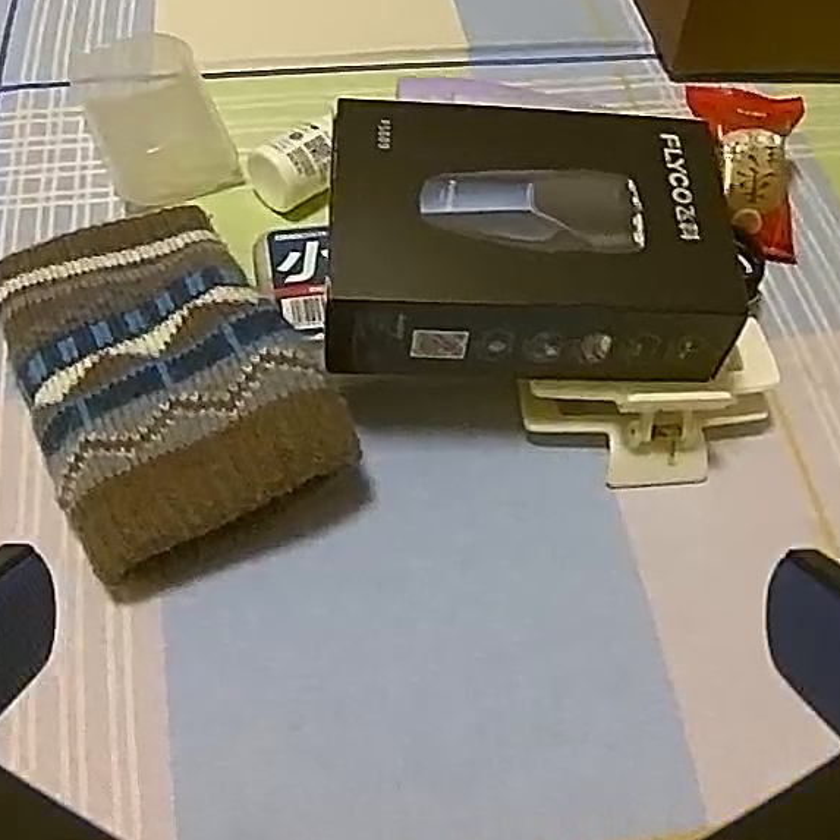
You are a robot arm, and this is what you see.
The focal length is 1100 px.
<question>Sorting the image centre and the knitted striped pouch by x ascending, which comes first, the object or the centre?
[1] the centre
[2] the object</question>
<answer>[2] the object</answer>
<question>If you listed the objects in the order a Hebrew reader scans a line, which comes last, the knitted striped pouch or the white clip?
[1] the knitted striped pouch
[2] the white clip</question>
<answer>[1] the knitted striped pouch</answer>
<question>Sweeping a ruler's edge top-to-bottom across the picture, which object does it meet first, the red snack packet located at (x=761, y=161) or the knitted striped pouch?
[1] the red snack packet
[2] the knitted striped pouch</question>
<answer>[1] the red snack packet</answer>
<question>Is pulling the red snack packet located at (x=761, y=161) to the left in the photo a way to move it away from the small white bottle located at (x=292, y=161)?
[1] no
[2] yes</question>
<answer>[1] no</answer>
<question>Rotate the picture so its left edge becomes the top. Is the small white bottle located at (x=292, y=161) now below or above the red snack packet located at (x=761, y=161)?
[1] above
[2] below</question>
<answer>[1] above</answer>
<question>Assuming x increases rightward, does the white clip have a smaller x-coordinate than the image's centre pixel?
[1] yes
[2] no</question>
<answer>[2] no</answer>
